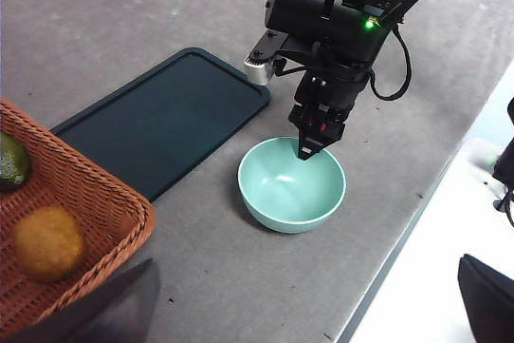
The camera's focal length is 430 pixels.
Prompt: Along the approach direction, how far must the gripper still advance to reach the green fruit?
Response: About 12.0 in

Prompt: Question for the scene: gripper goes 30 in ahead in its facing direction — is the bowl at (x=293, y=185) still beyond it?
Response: No

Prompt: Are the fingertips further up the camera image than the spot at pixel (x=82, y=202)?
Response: No

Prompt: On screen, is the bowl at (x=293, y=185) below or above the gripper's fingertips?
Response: Above

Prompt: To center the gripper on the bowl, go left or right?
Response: Left

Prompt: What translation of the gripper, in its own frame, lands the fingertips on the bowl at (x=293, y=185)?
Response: Left: 0.9 in, down: 5.3 in, forward: 14.8 in

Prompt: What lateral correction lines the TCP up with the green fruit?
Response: Left: 12.0 in

